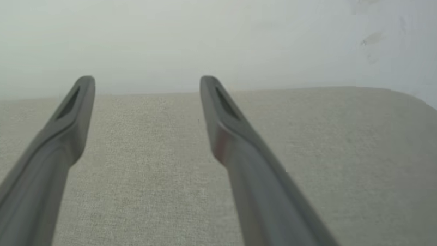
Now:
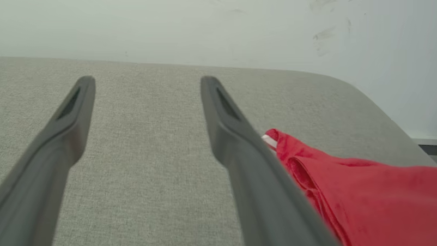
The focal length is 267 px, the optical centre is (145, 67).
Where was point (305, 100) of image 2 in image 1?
[362, 128]
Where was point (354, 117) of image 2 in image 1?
[428, 144]
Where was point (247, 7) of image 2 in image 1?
[277, 19]
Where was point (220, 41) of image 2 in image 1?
[251, 59]
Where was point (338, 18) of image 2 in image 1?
[388, 18]
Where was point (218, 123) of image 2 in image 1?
on the gripper
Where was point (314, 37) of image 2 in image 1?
[361, 43]
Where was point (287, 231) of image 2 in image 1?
on the gripper
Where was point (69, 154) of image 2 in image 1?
on the gripper
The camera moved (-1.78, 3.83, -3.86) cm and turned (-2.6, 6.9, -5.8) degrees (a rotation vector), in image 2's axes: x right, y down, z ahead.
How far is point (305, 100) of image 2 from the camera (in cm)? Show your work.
Same point in image 1: (362, 128)
Lens distortion: too large to triangulate
Depth by eye ≈ 42.0 cm
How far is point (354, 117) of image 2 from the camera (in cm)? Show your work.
Same point in image 1: (428, 144)
Lens distortion: too large to triangulate
Depth by eye ≈ 39.0 cm
